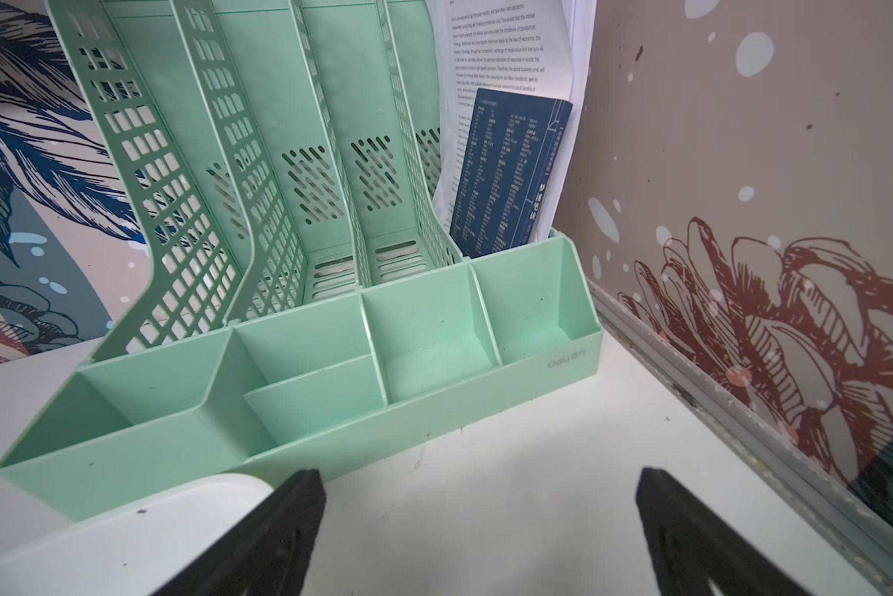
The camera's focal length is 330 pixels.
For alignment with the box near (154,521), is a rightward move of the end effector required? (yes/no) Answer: no
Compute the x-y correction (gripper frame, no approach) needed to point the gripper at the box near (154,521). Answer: 19.4 cm left / 11.6 cm down
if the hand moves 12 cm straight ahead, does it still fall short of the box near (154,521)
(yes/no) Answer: no
